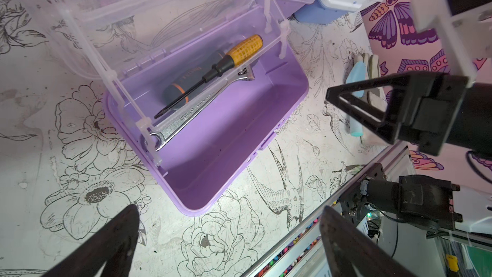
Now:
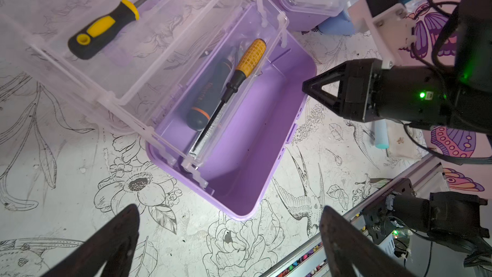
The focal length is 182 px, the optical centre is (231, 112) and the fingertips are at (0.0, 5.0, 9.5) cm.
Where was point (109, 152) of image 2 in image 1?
[58, 161]
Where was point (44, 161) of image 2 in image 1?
out of view
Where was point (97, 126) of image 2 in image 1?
[40, 130]
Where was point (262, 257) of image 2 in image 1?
[242, 256]
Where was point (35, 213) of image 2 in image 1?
out of view
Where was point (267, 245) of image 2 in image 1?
[246, 244]
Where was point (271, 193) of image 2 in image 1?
[250, 189]
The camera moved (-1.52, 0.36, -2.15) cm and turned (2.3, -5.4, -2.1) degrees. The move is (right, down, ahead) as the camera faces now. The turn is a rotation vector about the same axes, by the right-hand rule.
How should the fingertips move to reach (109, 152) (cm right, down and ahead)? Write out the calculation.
In image 1: (58, 161)
Lens distortion: small
Corrected for the turn = (58, 161) rotated by (-2.3, 5.4, 2.1) degrees = (85, 159)
Parallax in x = 85 - 109 = -24 px
Pixels from centre = 85 - 231 = -146 px
Depth = (focal length · move right - pixels from centre · move ahead) / parallax = (182 · (-1.52) - (-146) · (-2.15)) / (-24) = (-276.64 - 313.9) / (-24) = -590.54 / (-24) = 24.6 cm
Right of the camera ≈ -16.4 cm
Down from the camera ≈ 5.0 cm
Offset = (right, down, depth) - fingertips = (-16.4, 5.0, 24.6) - (0.0, 5.0, 9.5) = (-16.4, 0.0, 15.1) cm
Between the fingers? no
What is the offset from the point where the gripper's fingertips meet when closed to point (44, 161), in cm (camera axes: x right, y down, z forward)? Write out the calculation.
In image 1: out of view, so can't triangulate
Estimated depth ≈ 21.1 cm
Right of the camera ≈ -21.7 cm
Down from the camera ≈ 5.3 cm
Offset = (right, down, depth) - fingertips = (-21.7, 5.3, 21.1) - (0.0, 5.0, 9.5) = (-21.7, 0.3, 11.6) cm
Between the fingers? no
